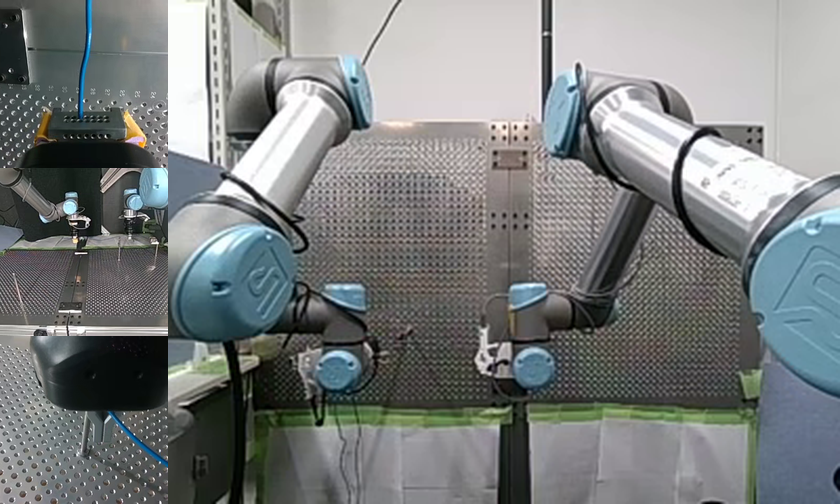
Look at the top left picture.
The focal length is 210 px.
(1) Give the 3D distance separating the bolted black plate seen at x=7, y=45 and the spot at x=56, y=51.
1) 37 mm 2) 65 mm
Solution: 2
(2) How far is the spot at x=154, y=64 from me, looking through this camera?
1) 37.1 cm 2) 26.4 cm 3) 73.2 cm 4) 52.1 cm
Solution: 2
